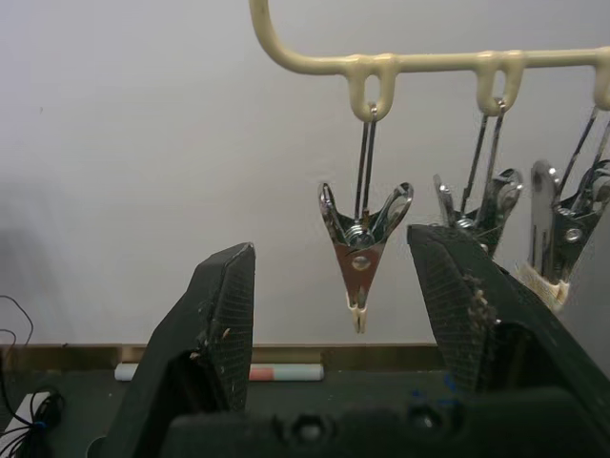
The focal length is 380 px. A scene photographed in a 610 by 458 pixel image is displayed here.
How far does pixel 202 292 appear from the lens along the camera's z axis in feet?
0.246

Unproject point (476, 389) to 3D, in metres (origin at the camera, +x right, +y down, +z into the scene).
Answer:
(0.031, 0.030, 0.068)

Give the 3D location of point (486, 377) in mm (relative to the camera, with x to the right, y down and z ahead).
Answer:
(32, 27, 67)

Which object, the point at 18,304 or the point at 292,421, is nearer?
the point at 292,421

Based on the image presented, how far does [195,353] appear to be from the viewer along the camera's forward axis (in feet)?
0.209

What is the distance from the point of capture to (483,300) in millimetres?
67

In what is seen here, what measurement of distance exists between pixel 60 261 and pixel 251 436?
99.6cm

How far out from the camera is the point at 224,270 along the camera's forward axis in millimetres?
81

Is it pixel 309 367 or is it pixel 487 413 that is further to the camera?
pixel 309 367

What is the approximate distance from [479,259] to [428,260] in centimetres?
1.7

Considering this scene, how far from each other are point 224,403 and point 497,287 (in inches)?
2.17

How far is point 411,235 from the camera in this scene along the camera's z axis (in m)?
0.111

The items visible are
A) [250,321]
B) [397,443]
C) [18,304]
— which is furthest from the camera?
[18,304]

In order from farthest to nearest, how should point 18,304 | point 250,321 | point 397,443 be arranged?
point 18,304
point 250,321
point 397,443

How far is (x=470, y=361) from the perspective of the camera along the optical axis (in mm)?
70

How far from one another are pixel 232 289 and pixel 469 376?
50 millimetres

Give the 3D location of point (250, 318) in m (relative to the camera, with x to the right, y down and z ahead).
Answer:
(-0.014, 0.023, 0.092)

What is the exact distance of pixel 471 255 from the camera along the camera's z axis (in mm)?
79

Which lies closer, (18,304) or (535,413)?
(535,413)

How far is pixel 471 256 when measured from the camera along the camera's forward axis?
0.079m

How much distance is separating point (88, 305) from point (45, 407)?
9.72 inches

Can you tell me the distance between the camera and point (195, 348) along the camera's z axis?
0.064 meters

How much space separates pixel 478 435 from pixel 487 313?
0.066 feet
